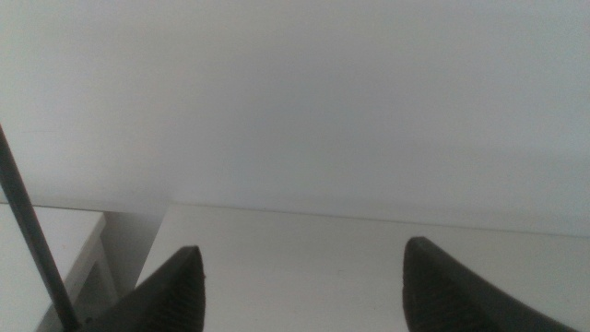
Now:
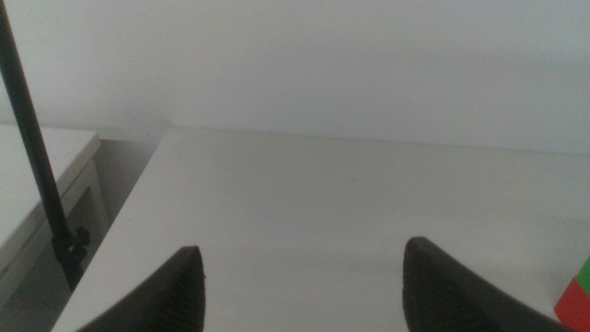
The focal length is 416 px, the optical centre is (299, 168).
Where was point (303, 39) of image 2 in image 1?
[297, 135]
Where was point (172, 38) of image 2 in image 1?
[173, 133]
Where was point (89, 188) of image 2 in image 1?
[97, 265]
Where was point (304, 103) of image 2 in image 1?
[299, 187]
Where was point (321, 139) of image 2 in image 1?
[314, 219]
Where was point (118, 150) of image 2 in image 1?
[122, 222]
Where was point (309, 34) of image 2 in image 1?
[302, 132]
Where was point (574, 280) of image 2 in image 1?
out of view
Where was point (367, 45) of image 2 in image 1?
[358, 141]
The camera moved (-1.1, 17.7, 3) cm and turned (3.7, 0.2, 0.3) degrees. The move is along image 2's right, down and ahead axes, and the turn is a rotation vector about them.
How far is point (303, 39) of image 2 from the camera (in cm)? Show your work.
In image 1: (297, 135)
Lens distortion: small
With the camera's turn undone = (297, 135) rotated by (-3.7, -0.2, -0.3) degrees = (295, 162)
Parallax in y = 162 - 39 = 123 px
Pixels from centre = 162 - 168 = -6 px
Depth = (focal length × move down - pixels from centre × move ahead) / parallax = (416 × 17.7 - (-6) × 3) / 123 = (7363.2 - (-18)) / 123 = 7381.2 / 123 = 60.0 cm
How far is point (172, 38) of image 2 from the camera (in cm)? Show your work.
In image 1: (173, 133)
Lens distortion: small
With the camera's turn undone = (173, 133) rotated by (-3.7, -0.2, -0.3) degrees = (172, 161)
Parallax in y = 161 - 38 = 123 px
Pixels from centre = 161 - 168 = -7 px
Depth = (focal length × move down - pixels from centre × move ahead) / parallax = (416 × 17.7 - (-7) × 3) / 123 = (7363.2 - (-21)) / 123 = 7384.2 / 123 = 60.0 cm
